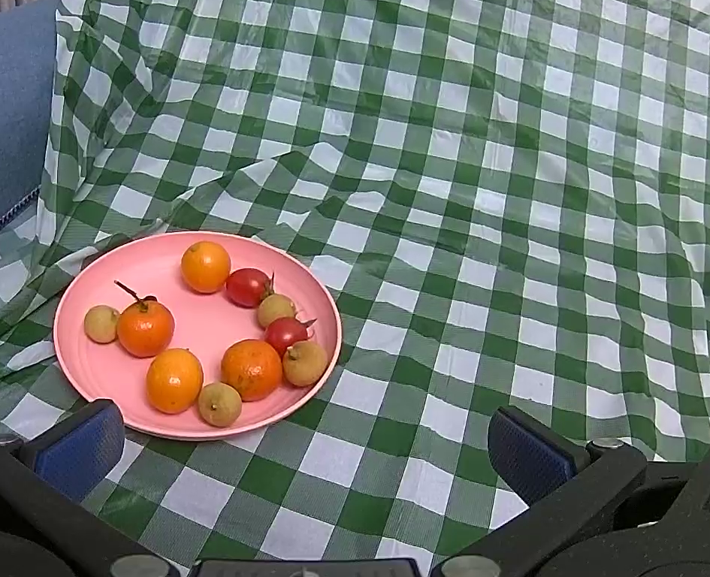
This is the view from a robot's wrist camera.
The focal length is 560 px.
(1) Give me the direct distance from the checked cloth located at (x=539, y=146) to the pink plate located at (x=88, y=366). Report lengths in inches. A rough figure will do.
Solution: approx. 20 inches
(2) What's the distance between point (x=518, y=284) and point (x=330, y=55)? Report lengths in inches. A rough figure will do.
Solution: approx. 13 inches
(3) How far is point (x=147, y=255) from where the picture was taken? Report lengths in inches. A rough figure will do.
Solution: approx. 17 inches
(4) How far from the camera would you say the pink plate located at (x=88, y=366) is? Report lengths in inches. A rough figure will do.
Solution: approx. 13 inches
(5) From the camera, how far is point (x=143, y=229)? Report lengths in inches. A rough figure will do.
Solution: approx. 18 inches
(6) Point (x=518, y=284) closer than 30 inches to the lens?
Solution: yes
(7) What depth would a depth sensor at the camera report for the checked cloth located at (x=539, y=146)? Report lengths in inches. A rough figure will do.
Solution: approx. 23 inches
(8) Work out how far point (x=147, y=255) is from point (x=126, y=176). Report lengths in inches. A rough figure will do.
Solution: approx. 5 inches
